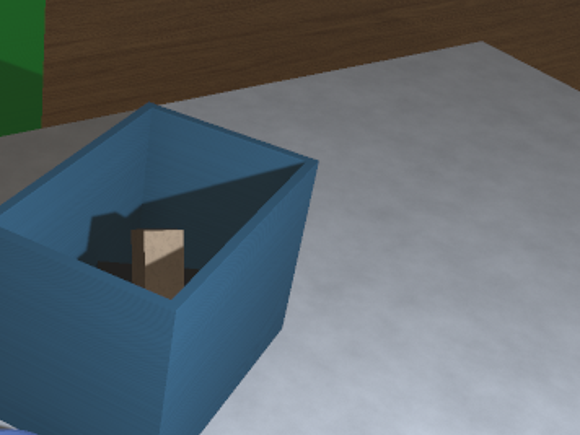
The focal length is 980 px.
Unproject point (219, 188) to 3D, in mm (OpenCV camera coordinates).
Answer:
(-76, -32, 1054)

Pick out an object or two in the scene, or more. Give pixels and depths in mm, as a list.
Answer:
- box [158,261]: 885 mm

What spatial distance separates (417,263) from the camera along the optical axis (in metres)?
1.28

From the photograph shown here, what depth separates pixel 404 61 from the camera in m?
1.83

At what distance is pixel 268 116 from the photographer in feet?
5.12

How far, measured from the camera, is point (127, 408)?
2.732 feet

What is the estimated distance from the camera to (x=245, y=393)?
101.6 cm

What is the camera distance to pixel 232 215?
1064 millimetres

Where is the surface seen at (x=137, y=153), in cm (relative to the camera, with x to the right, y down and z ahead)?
(-16.4, -6.9, 104.9)

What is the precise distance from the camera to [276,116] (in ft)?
5.14

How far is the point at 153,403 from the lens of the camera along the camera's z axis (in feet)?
2.68
